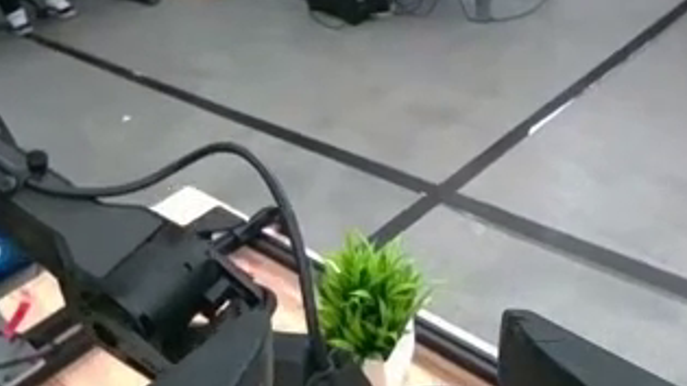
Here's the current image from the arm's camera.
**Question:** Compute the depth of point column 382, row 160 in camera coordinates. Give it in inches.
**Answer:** The camera is 104.4in from point column 382, row 160.

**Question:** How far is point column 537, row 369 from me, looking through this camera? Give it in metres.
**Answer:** The camera is 0.096m from point column 537, row 369.

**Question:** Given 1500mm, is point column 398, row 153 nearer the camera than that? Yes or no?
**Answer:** no

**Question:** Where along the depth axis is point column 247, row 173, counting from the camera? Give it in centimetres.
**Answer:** The depth is 270.4cm.

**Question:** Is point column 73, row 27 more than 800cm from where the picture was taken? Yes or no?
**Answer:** no

